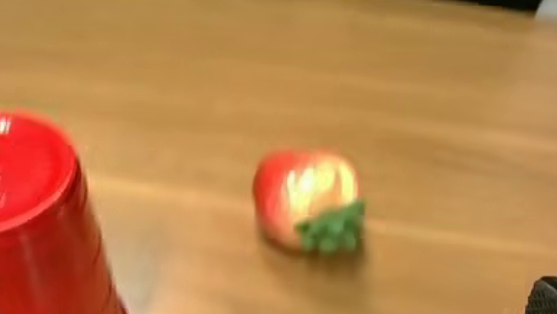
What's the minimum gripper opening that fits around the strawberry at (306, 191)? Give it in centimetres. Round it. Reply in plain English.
Just about 6 centimetres.

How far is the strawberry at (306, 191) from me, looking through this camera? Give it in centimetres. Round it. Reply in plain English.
Close to 29 centimetres.

